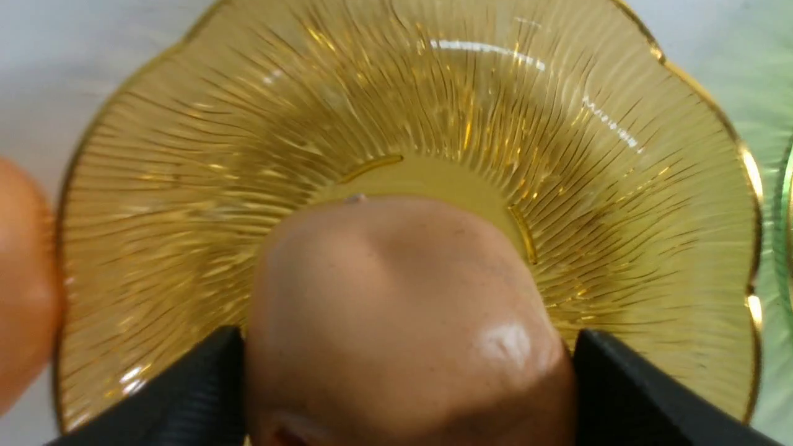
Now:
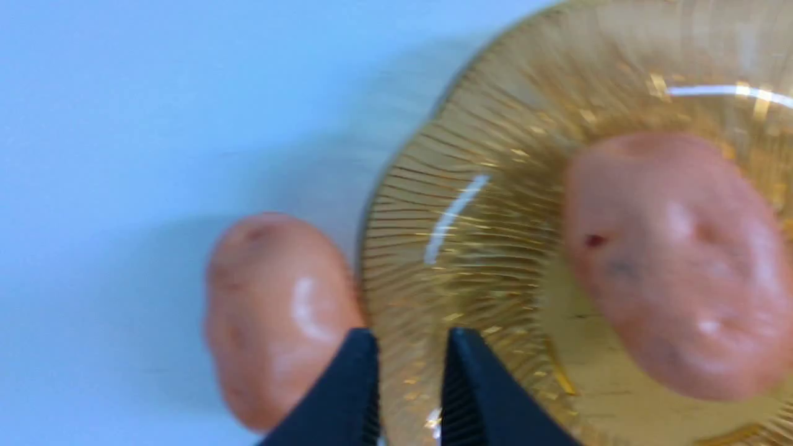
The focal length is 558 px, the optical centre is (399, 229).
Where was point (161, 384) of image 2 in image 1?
out of view
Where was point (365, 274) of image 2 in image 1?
[68, 221]
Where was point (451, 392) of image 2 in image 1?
on the gripper
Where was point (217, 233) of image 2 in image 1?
out of view
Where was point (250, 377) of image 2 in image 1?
out of view
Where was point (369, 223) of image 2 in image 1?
[79, 157]
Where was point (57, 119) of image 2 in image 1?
out of view
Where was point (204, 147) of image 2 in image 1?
out of view
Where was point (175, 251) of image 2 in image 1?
out of view
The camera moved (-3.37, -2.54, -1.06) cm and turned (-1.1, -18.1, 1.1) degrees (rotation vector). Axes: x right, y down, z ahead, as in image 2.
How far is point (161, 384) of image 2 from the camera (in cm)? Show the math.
In image 1: out of view, so can't triangulate
Depth: about 26.9 cm
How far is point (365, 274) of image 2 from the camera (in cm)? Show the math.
In image 1: (68, 221)
Lens distortion: small
Corrected for the turn = (68, 221) rotated by (1.1, 18.1, -1.1) degrees = (274, 216)
Parallax in x = 274 - 365 = -91 px
Pixels from centre = 274 - 399 = -125 px
Depth = (focal length * move right - pixels from centre * move ahead) / parallax = (558 * (-3.37) - (-125) * (-1.06)) / (-91) = (-1880.46 - 132.5) / (-91) = -2012.96 / (-91) = 22.1 cm
